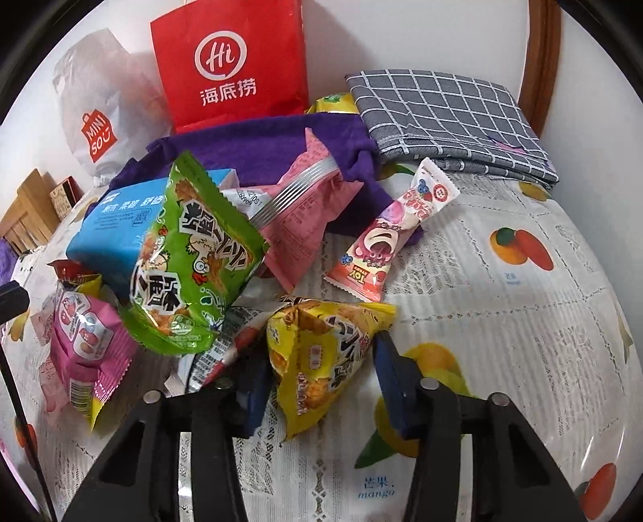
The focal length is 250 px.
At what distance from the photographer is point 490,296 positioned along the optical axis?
146 mm

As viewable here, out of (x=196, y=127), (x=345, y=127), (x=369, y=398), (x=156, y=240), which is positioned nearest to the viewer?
(x=156, y=240)

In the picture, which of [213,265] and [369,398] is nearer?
[213,265]

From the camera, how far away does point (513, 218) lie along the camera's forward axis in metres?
0.20

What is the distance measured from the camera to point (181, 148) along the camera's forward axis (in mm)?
323

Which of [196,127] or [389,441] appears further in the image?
[196,127]

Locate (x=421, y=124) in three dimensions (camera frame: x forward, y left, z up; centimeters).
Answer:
(26.8, -12.5, 19.7)

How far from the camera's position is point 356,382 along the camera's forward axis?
119 mm

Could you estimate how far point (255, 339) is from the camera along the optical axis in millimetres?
98

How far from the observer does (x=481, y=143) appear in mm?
254

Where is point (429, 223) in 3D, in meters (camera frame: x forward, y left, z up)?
(0.194, -0.086, 0.042)

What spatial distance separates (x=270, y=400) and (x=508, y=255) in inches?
8.16

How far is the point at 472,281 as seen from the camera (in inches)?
6.11

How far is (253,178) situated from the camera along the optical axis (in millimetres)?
245

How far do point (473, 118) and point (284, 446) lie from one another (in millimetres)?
465

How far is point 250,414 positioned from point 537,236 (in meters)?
0.28

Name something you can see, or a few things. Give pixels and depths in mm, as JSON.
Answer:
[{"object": "yellow packet", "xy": [317, 353], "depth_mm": 86}, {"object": "strawberry-print stick packet", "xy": [390, 237], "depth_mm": 149}, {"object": "green packet", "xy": [193, 257], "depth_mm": 84}, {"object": "folded grey checked cloth", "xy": [446, 117], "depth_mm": 286}]

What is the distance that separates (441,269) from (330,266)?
79mm
